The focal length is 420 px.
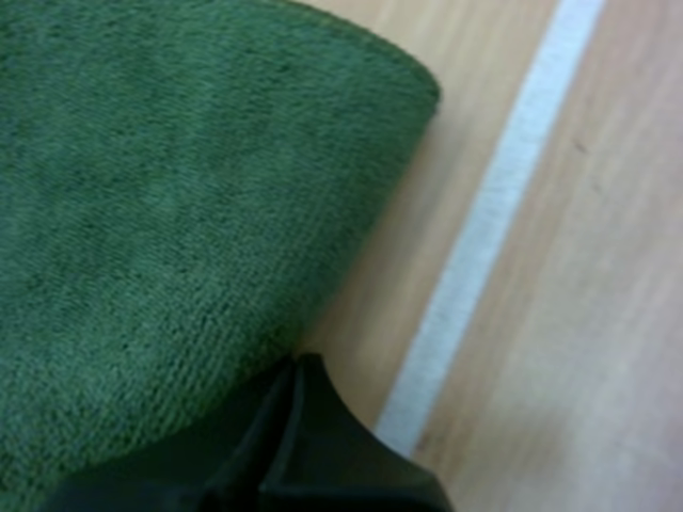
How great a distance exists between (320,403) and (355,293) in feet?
0.15

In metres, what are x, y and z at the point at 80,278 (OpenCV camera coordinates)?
(-0.067, 0.005, 0.103)

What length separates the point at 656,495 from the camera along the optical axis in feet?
0.34

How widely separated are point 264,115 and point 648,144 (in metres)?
0.11

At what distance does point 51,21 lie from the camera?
11.6 cm

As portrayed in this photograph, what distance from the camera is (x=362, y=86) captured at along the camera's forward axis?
0.324 ft

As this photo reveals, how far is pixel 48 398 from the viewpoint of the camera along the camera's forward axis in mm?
94

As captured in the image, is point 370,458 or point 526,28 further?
point 526,28

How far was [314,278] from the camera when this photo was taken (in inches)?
3.95

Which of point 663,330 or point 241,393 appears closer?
point 241,393

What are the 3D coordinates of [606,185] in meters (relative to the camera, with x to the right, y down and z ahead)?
(0.075, -0.021, 0.118)

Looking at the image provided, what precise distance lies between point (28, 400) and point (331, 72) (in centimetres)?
10.6

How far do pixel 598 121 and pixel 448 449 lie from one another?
0.343 feet

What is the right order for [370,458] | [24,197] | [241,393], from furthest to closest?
[24,197]
[241,393]
[370,458]

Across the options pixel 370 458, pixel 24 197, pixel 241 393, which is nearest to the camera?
pixel 370 458

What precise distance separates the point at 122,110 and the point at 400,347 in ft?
0.33

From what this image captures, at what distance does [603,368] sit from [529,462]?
32 millimetres

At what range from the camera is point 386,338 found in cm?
12.2

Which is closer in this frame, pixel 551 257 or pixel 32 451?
pixel 32 451

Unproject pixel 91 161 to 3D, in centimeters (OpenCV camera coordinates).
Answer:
(-6.7, -2.6, 10.8)

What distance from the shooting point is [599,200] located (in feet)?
0.39

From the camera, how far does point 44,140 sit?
11.1 centimetres

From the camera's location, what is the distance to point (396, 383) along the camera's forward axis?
12.0 centimetres
